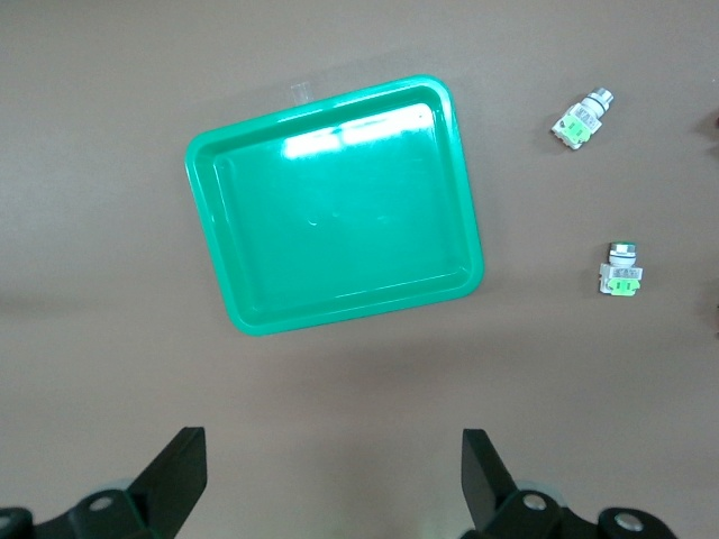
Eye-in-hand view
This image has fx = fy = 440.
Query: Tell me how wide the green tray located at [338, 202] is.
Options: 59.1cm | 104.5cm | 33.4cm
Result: 33.4cm
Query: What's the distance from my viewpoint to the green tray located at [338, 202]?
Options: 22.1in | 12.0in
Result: 22.1in
